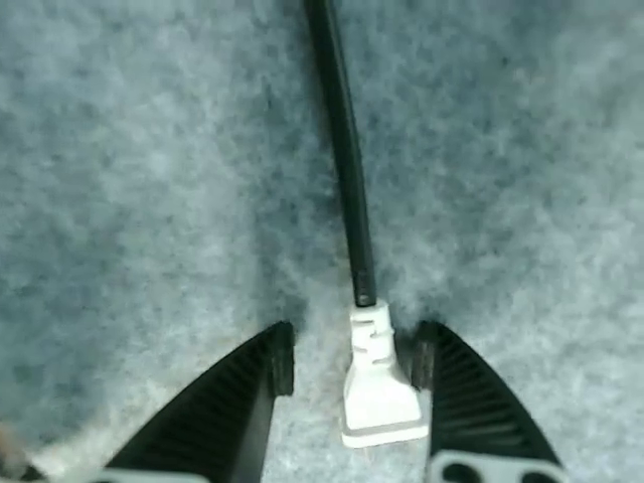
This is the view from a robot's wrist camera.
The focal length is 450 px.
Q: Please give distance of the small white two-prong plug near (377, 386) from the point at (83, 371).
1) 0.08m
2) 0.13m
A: 1) 0.08m
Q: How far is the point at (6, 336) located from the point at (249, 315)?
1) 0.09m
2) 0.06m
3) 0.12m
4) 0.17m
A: 2) 0.06m
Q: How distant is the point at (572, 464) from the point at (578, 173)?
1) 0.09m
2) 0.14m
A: 1) 0.09m
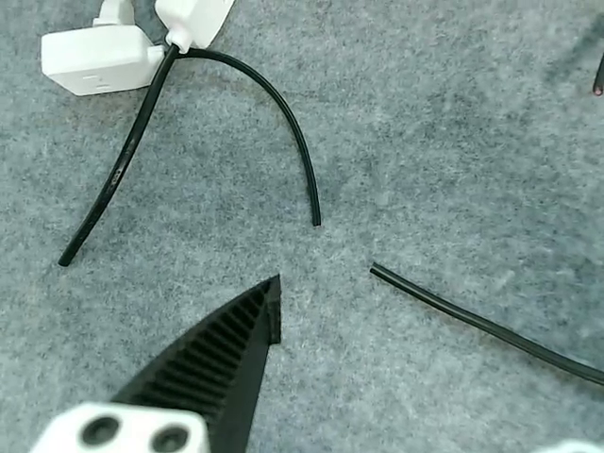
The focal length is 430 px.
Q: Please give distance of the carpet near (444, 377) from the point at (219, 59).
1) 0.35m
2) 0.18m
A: 2) 0.18m
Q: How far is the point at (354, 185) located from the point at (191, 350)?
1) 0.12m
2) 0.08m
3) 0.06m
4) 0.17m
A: 1) 0.12m
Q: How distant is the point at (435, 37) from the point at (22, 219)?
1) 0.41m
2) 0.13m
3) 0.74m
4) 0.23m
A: 4) 0.23m
